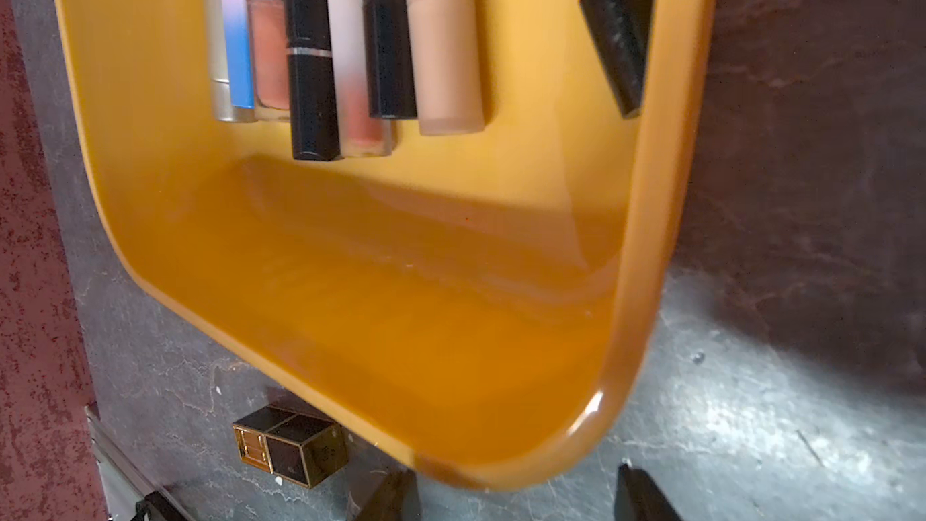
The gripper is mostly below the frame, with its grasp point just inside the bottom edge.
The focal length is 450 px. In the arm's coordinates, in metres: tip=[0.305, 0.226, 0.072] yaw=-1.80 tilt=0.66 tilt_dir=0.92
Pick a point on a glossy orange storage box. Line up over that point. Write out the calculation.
Glossy orange storage box: pixel (437, 285)
Going straight down, the gripper lands at: (514, 498)
Error right in the image ≈ -0.072 m
Error up in the image ≈ 0.018 m
Image right, in the arm's axes = (cos(yaw), sin(yaw)) = (cos(-1.80), sin(-1.80)) = (-0.227, -0.974)
Image up, in the arm's axes = (-sin(yaw), cos(yaw)) = (0.974, -0.227)
Move = error right * image right + error up * image up = -0.072 * (-0.227, -0.974) + 0.018 * (0.974, -0.227) = (0.034, 0.066) m
New position = tip + move = (0.305, 0.226) + (0.034, 0.066) = (0.339, 0.292) m
Distance to move = sqrt(0.034^2 + 0.066^2) = 0.074 m
Already lined up (within 0.02 m)? 0.074 >= 0.02, so no
